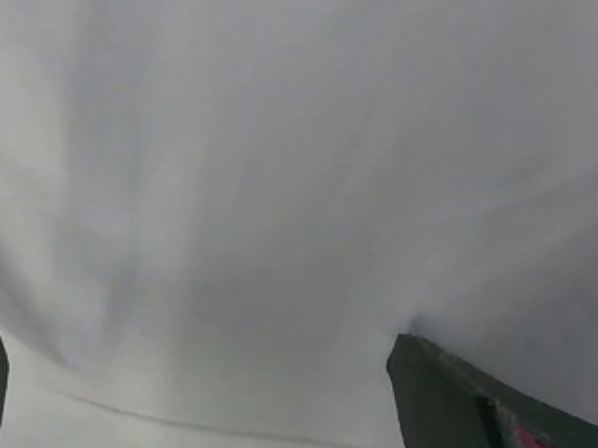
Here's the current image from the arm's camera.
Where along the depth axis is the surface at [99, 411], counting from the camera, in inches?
About 6.9 inches.

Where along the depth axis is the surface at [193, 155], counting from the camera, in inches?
About 6.4 inches.

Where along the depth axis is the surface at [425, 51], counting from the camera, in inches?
About 5.8 inches.

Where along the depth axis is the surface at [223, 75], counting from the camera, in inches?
About 6.3 inches.

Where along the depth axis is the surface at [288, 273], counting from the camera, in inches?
About 6.3 inches.

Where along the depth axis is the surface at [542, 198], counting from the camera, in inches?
About 5.7 inches.

